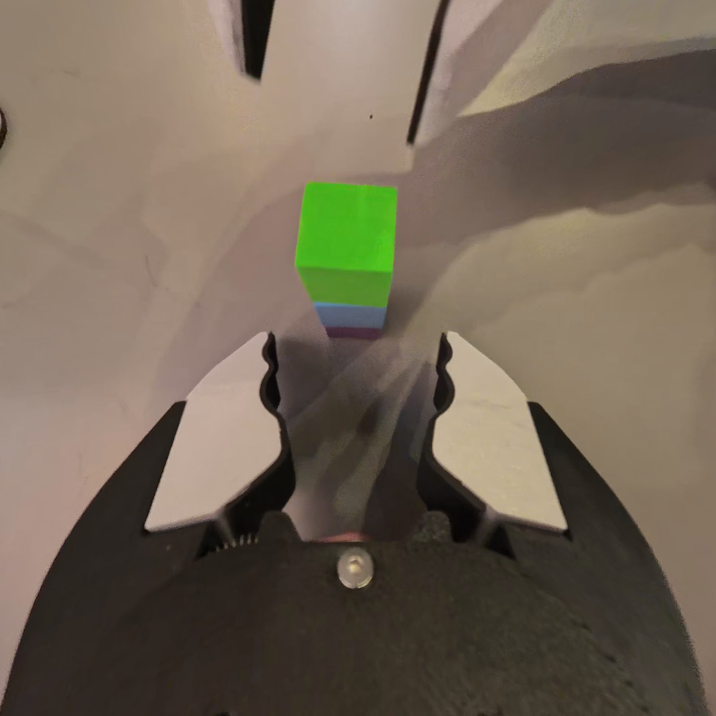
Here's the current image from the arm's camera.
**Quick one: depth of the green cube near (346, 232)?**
Depth: 7.8cm.

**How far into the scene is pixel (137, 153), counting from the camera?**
It's about 16.9cm away.

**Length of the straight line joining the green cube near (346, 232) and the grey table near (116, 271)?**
14.4cm

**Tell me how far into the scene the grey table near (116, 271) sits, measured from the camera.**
The camera is 15.5cm from the grey table near (116, 271).

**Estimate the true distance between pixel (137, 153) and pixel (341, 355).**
Around 16.4cm.

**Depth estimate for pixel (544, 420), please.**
That's 8.2cm.

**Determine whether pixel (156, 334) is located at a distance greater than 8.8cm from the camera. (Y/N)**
Y

